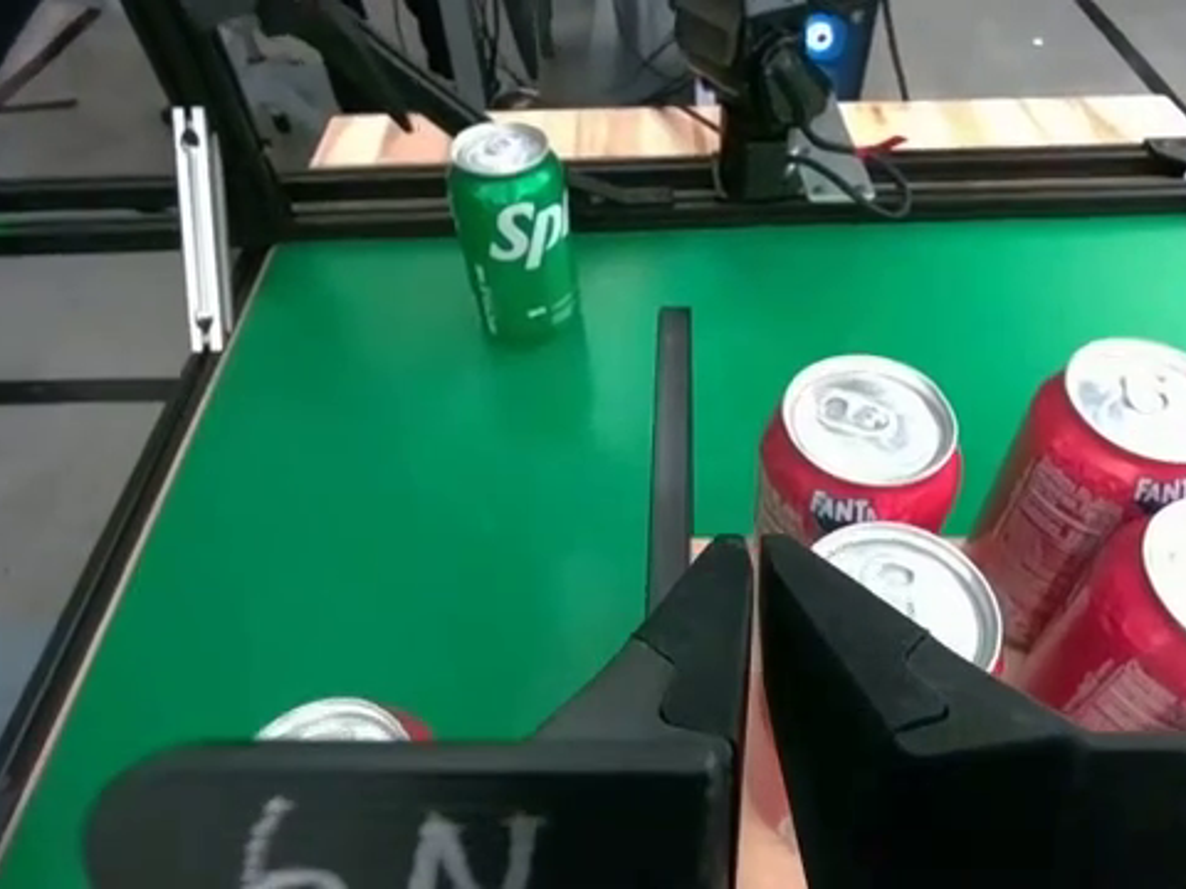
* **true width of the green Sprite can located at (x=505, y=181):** 0.06 m
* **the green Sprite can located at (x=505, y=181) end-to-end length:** 0.13 m
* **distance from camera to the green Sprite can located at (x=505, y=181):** 0.42 m
